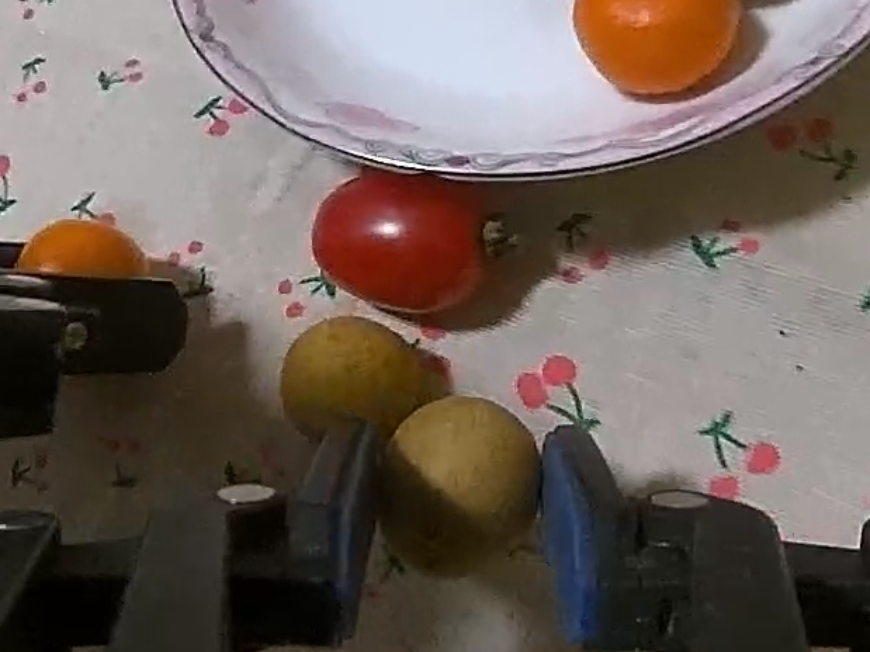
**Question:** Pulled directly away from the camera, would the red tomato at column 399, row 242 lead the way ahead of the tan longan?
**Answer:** yes

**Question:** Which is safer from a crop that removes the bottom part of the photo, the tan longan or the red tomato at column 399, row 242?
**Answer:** the red tomato

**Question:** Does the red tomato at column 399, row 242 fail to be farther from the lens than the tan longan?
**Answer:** no

